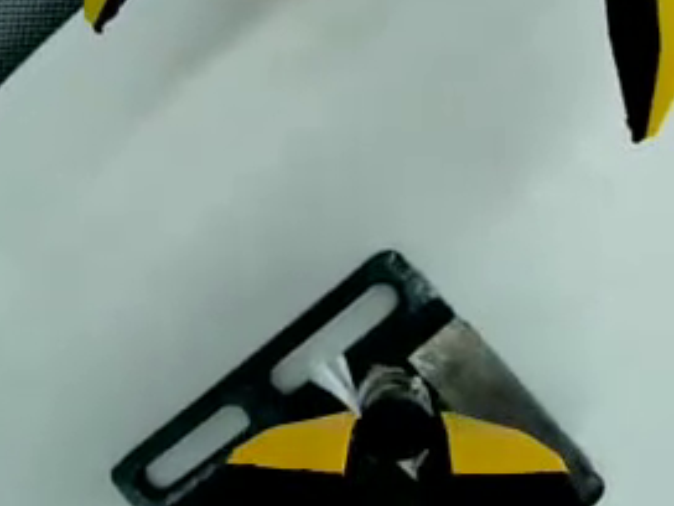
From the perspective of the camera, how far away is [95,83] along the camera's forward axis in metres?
0.20

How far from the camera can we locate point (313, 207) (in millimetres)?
196

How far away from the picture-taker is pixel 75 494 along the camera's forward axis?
19.6cm

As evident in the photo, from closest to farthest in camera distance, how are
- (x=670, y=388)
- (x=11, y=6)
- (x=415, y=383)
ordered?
(x=415, y=383), (x=670, y=388), (x=11, y=6)

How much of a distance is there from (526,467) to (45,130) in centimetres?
22.0

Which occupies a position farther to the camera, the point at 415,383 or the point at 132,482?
the point at 132,482

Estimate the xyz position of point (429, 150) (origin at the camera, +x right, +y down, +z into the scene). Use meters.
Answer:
(0.035, -0.039, 0.194)

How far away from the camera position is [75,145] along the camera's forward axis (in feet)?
0.66

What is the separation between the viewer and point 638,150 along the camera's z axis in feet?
0.62

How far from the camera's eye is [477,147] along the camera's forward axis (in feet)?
0.63

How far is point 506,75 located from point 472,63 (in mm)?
15

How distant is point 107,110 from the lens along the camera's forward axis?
0.20 m

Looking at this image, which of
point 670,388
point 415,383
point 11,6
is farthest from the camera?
point 11,6

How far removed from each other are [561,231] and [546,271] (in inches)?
0.65

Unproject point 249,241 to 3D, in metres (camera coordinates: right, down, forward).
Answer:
(-0.033, -0.004, 0.197)

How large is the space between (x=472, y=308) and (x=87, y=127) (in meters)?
0.17

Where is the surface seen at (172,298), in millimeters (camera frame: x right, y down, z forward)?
(-64, 19, 197)

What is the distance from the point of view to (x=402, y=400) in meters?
0.13

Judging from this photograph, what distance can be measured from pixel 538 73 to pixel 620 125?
0.04 metres

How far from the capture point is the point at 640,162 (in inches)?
7.45

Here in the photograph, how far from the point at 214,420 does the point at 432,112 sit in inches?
5.74

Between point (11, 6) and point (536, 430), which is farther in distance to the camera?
point (11, 6)
